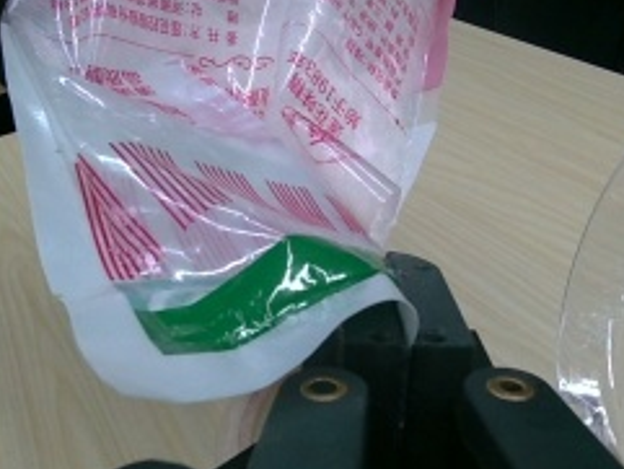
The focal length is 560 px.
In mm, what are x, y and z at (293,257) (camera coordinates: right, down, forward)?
(-3, 4, 88)

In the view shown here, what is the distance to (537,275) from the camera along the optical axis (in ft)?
1.043

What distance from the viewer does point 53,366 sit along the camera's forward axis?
293 millimetres

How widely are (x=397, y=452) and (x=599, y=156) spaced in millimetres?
401

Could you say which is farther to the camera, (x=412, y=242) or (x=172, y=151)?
(x=412, y=242)

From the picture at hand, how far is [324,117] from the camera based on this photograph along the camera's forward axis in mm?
126

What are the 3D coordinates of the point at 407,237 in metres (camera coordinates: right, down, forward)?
(0.061, 0.002, 0.356)

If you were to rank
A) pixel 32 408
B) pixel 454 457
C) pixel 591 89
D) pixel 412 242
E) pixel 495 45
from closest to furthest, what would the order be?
pixel 454 457, pixel 32 408, pixel 412 242, pixel 591 89, pixel 495 45

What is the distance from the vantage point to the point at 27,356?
300 millimetres

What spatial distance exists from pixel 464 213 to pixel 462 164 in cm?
6.3

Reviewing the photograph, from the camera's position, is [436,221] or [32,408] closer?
[32,408]

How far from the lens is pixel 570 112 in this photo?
471 millimetres

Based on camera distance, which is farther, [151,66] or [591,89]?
[591,89]

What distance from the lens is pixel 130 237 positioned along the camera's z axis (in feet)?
0.294

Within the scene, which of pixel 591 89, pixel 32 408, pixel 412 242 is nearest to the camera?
pixel 32 408

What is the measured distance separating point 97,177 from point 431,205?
12.25 inches

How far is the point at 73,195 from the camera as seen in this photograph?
0.301 ft

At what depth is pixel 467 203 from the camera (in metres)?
0.379

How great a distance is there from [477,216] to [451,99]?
0.178 metres

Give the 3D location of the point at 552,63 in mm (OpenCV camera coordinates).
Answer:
(238, -168, 553)

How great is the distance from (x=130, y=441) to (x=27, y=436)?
5.0 centimetres

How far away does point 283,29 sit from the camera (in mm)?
121

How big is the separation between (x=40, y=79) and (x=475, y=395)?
0.086 m
